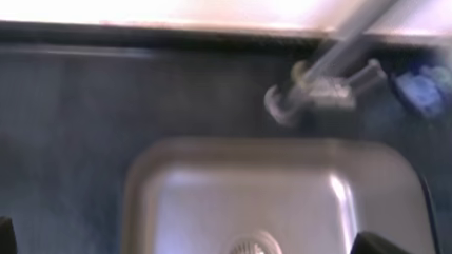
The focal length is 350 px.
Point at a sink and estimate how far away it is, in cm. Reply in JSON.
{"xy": [269, 203], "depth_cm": 46.9}
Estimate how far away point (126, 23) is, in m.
0.47
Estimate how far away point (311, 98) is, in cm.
45.7
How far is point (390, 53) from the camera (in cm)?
52.6
